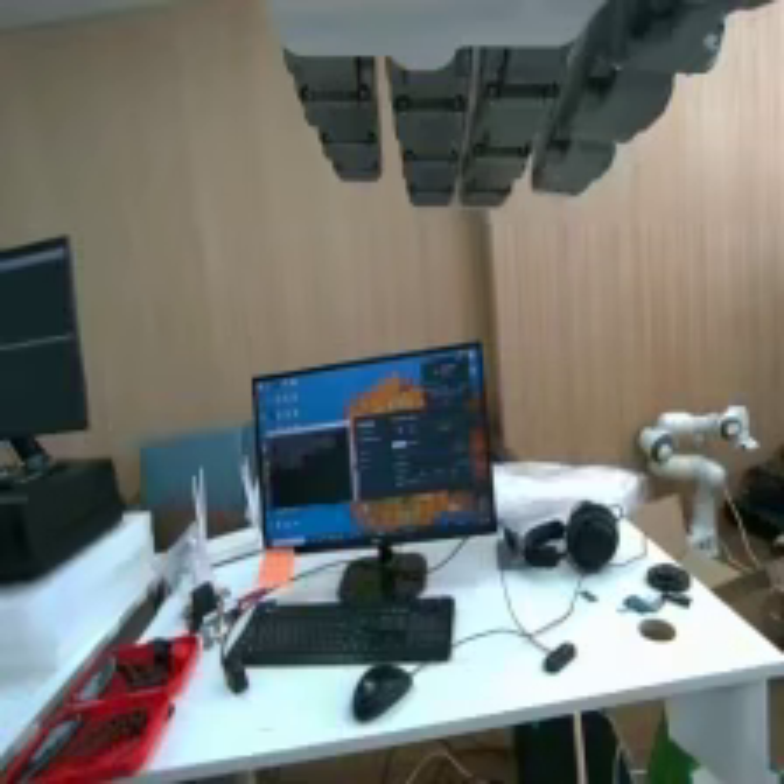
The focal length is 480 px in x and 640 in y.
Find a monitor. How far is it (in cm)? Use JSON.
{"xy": [383, 453], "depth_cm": 109.8}
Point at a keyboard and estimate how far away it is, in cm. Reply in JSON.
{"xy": [421, 631], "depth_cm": 91.4}
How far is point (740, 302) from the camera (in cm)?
260.9
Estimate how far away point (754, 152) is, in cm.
252.7
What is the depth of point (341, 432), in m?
1.11
